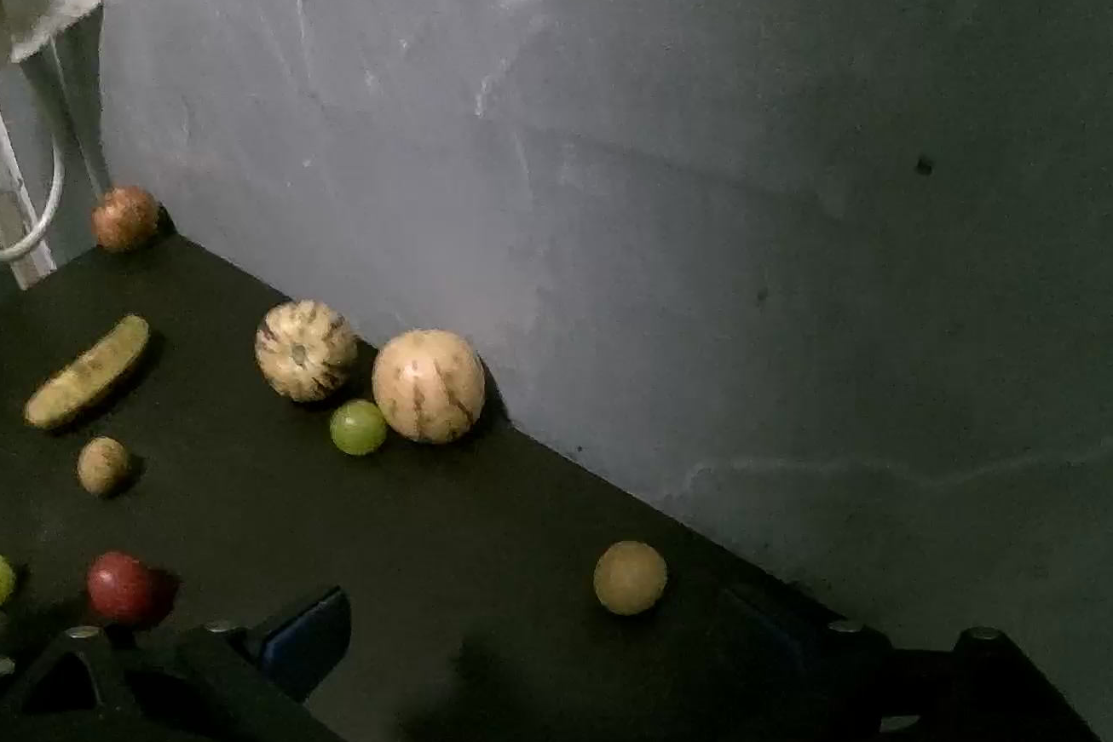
- If the camera image is displayed rotated a half-turn, which side, right or left, would the round striped melon at x=425, y=377 be on relative to the reddish apple at x=127, y=592?
a: right
b: left
- b
- Which way would a fan aimed from the reddish apple at x=127, y=592 at the round yellow fruit at x=629, y=573 push the air, left or right as seen by the camera?
a: right
b: left
- a
- After a horizontal mirror of the image, is the round striped melon at x=425, y=377 found to the left or right of the round yellow fruit at x=629, y=573?
a: left
b: right
- b
- If someone claimed the round striped melon at x=425, y=377 is larger than the round yellow fruit at x=629, y=573, would they be in error?
a: yes
b: no
- b
- After setting the jaws for the round yellow fruit at x=629, y=573 and then reaching for the round striped melon at x=425, y=377, is the jaw gap too narrow or too wide?
a: too narrow
b: too wide
- a
- If the picture were flipped upside down, would the reddish apple at x=127, y=592 be above the round striped melon at x=425, y=377?
a: yes
b: no
- a
